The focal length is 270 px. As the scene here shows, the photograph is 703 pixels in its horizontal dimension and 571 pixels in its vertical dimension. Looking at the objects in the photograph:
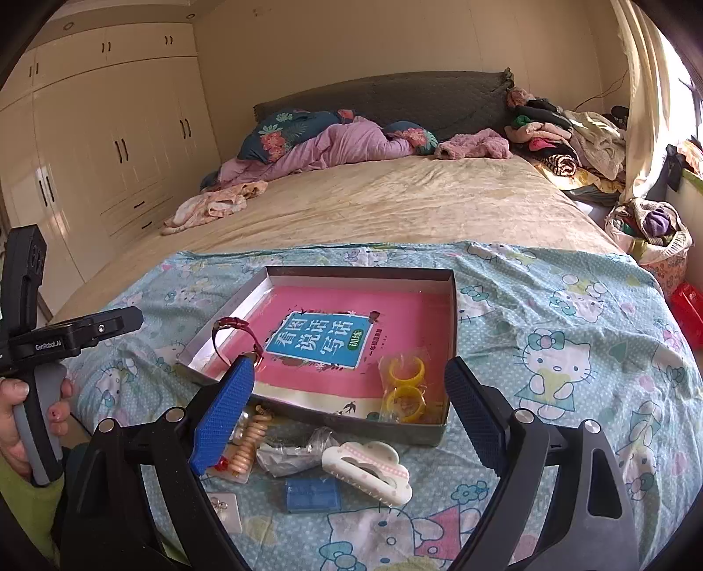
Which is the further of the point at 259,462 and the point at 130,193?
the point at 130,193

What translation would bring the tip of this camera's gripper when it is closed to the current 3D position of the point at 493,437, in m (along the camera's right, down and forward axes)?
(0.043, 0.009, -0.065)

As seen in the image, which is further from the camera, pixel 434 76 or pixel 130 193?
pixel 130 193

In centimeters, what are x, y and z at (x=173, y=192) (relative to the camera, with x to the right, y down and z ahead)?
(-169.5, -93.2, 208.8)

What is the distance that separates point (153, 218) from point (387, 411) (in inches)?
101.96

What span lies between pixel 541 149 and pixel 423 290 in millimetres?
1437

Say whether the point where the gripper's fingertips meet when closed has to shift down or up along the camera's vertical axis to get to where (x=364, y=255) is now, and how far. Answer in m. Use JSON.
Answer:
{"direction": "up", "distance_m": 0.095}

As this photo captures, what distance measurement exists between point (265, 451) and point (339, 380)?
108mm

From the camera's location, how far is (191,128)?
6.838 ft

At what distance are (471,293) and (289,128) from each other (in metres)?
1.427

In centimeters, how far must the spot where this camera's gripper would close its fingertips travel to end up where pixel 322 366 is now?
16.7

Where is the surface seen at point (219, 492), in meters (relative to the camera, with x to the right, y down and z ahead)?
(-0.121, 0.189, 0.175)

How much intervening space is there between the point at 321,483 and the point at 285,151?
1.557 m

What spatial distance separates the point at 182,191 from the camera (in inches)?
86.26

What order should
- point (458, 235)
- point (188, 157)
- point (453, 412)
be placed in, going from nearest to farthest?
point (453, 412) < point (458, 235) < point (188, 157)

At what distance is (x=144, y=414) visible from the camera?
0.821ft

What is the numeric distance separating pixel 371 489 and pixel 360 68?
2.477 metres

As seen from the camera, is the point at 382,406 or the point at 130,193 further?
the point at 130,193

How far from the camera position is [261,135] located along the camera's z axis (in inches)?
50.10

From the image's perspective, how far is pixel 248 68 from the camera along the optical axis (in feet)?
6.041

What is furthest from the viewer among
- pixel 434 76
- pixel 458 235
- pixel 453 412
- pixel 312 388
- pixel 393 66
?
pixel 393 66

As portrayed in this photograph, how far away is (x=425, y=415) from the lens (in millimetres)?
215

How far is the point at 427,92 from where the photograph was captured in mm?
1516

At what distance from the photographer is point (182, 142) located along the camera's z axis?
6.658 feet

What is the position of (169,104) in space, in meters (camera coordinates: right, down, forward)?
(-1.758, -1.802, 1.724)

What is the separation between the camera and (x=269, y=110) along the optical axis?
6.417 ft

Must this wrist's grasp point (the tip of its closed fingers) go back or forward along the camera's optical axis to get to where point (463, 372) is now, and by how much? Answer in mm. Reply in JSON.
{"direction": "back", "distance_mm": 34}
